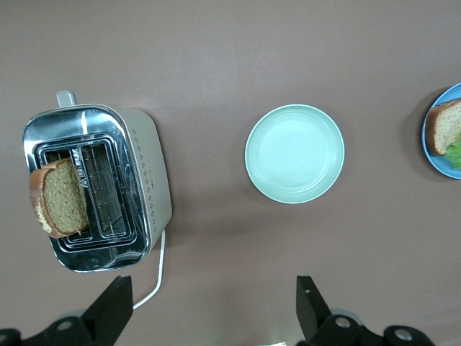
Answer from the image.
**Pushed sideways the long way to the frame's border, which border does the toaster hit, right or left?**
Right.

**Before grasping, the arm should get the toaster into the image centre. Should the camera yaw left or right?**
Left.

